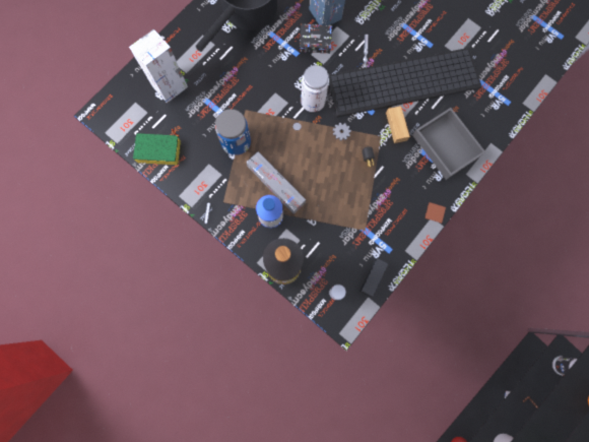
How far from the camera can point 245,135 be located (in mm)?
1149

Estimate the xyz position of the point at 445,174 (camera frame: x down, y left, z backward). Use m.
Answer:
(-0.130, -0.418, -1.228)

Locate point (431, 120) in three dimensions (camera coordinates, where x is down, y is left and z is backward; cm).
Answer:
(-28.1, -38.1, -123.6)

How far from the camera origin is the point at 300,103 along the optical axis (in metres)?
1.281

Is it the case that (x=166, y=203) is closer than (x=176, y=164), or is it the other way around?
(x=176, y=164)

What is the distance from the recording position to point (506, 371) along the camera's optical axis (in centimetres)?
182.2

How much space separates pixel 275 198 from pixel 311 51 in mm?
494

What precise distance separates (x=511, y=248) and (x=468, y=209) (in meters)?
0.244

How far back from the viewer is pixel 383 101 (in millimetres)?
1268

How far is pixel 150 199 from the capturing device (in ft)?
6.386

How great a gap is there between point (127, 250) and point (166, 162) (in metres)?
0.827

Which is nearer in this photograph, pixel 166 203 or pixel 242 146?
pixel 242 146

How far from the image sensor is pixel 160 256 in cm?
189.8

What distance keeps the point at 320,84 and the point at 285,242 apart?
0.449 m

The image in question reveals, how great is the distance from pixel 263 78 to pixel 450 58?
0.551 metres

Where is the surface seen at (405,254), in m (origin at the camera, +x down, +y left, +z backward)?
(0.090, -0.301, -1.199)

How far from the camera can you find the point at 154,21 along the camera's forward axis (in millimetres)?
2119

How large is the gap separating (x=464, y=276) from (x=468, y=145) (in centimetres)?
82.0

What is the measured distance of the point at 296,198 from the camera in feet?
3.877

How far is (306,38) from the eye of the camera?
4.231 feet
